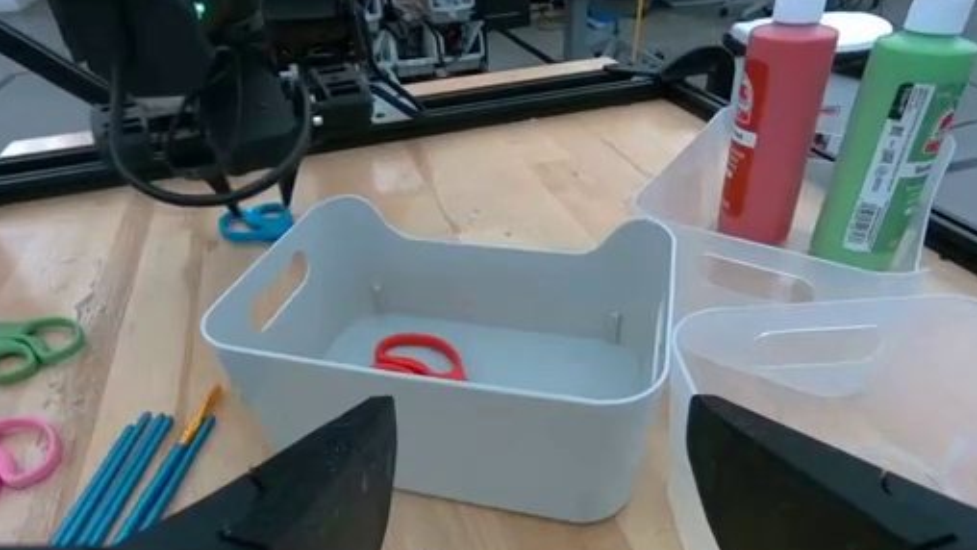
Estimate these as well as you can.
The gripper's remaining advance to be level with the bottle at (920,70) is 25.2 centimetres.
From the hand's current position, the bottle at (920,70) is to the right.
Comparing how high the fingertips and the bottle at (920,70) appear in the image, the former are lower.
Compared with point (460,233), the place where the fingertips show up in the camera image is lower.
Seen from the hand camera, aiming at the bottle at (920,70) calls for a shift up.
